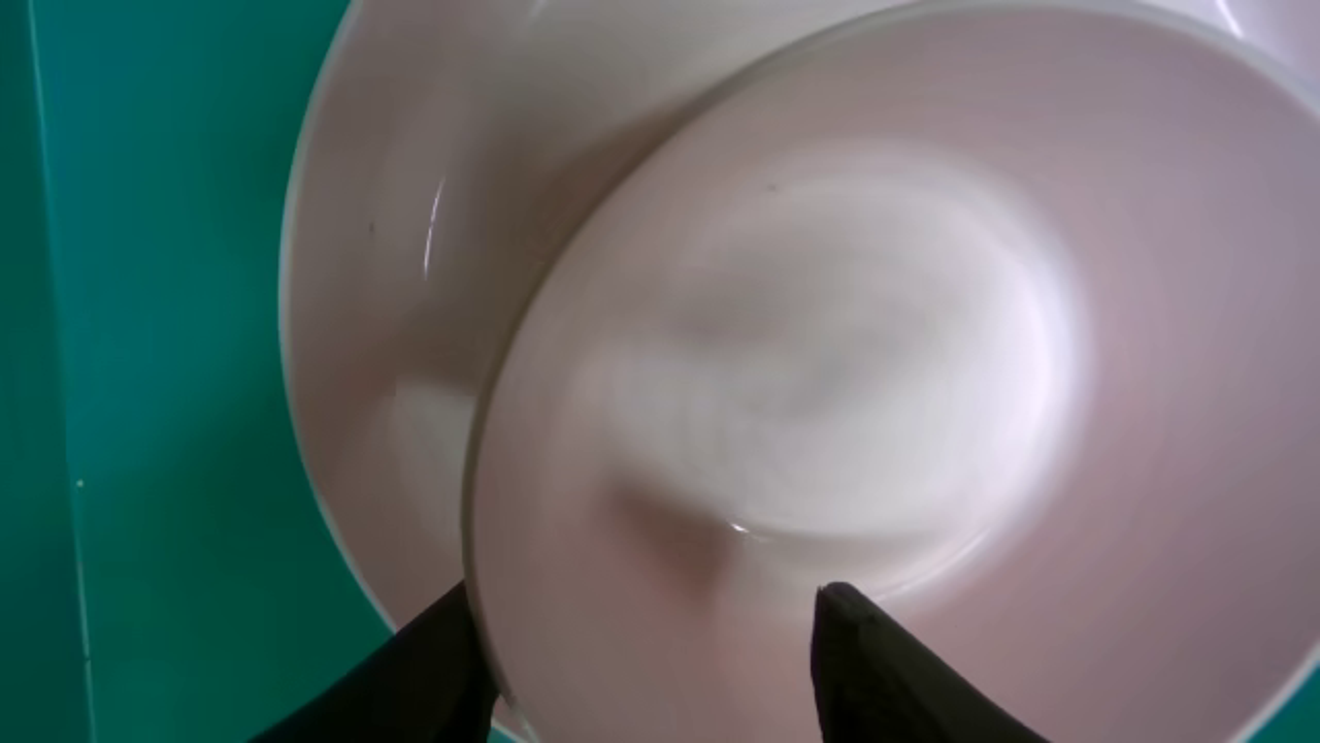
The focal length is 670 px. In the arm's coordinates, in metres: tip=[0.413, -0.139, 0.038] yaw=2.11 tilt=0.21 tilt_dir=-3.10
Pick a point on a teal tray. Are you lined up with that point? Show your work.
Teal tray: pixel (186, 616)
Where the gripper would land: (640, 508)
Gap right in the picture ≈ -0.091 m
Gap up in the picture ≈ -0.026 m
Picture right, in the arm's axes = (cos(yaw), sin(yaw)) = (cos(2.11), sin(2.11)) = (-0.513, 0.858)
Picture up, in the arm's axes = (-sin(yaw), cos(yaw)) = (-0.858, -0.513)
Move = gap right · picture right + gap up · picture up = -0.091 · (-0.513, 0.858) + (-0.026) · (-0.858, -0.513) = (0.069, -0.065) m
Goal = tip + move = (0.413, -0.139) + (0.069, -0.065) = (0.482, -0.204) m
Length of the move = √(0.069² + (-0.065)²) = 0.095 m
Lined up (within 0.02 m)? 0.095 ≥ 0.02, so no
